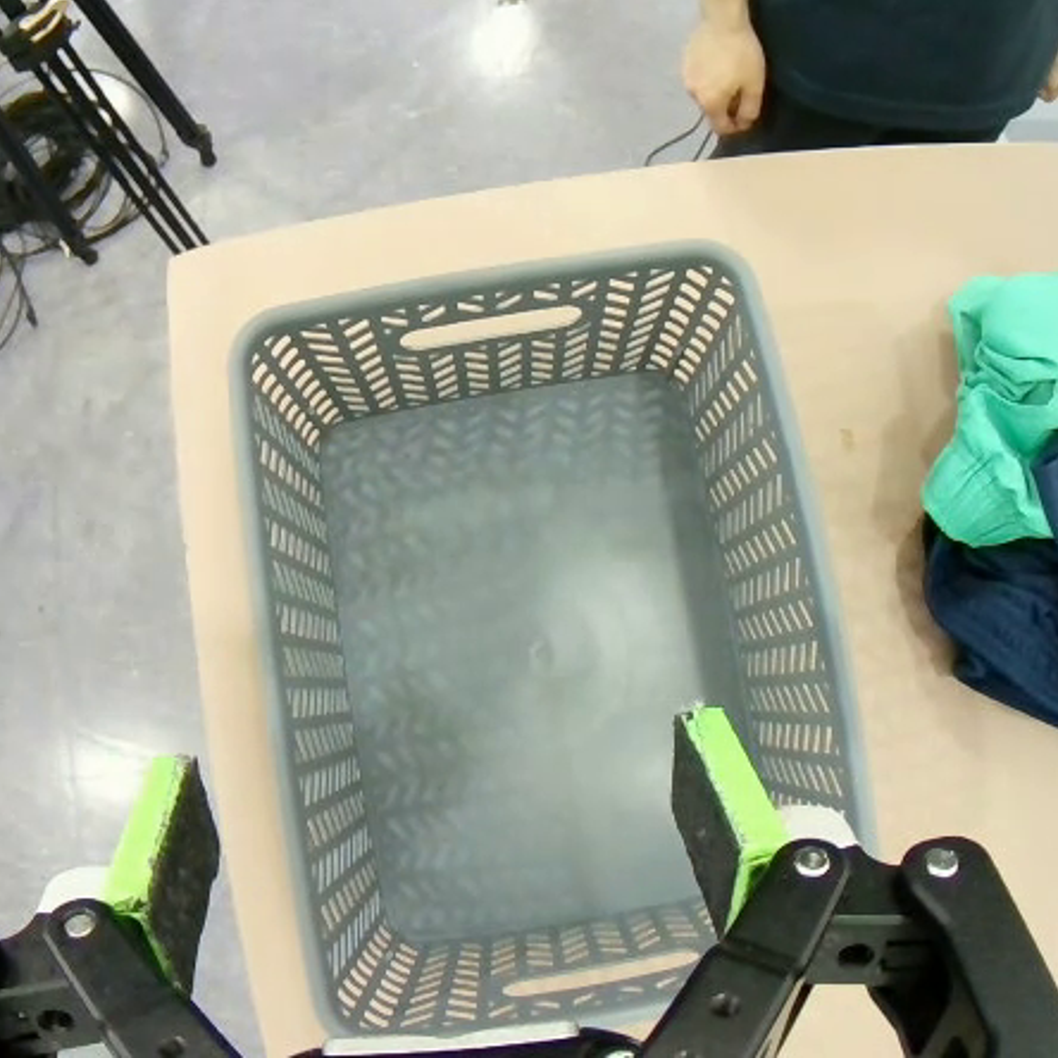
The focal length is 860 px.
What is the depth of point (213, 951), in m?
1.211
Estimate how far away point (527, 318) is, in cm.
39.6
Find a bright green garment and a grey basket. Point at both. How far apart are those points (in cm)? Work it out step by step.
Bright green garment: pixel (1037, 337), depth ≈ 34.8 cm
Grey basket: pixel (534, 539), depth ≈ 44.4 cm
Difference across the image ≈ 26.2 cm
Depth difference = 44.4 - 34.8 = 9.6 cm
Straight-line distance = √(difference across the image² + depth difference²) = √(26.2² + 9.6²) = 27.9 cm
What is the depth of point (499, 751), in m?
0.422
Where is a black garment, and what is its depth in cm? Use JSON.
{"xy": [894, 20], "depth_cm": 56.4}
